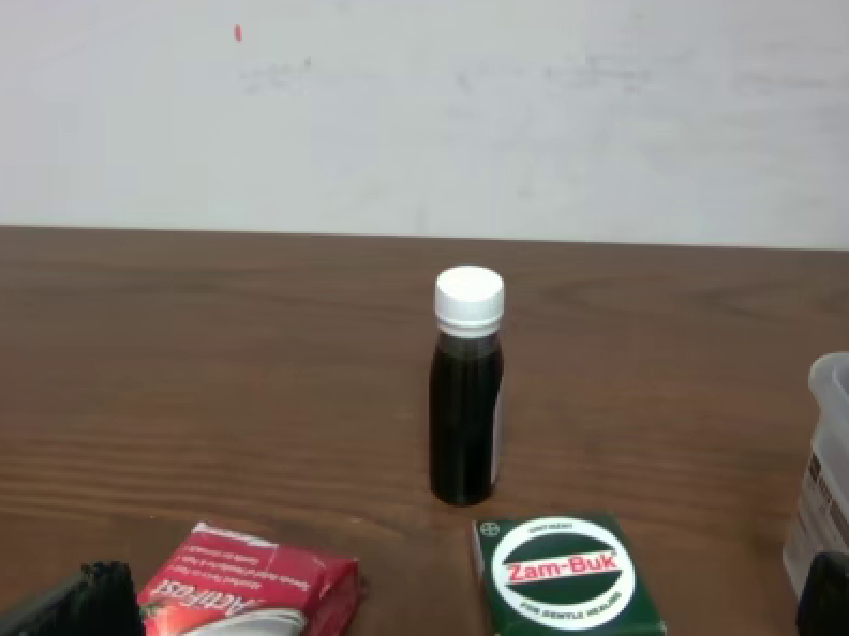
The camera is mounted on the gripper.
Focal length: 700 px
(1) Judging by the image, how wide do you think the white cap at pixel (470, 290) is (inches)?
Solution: 1.1 in
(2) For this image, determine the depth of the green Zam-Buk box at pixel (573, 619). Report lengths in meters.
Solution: 0.258 m
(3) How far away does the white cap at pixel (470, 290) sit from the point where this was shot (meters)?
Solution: 0.290 m
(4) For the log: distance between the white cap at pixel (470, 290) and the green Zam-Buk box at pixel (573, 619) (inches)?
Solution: 5.3 in
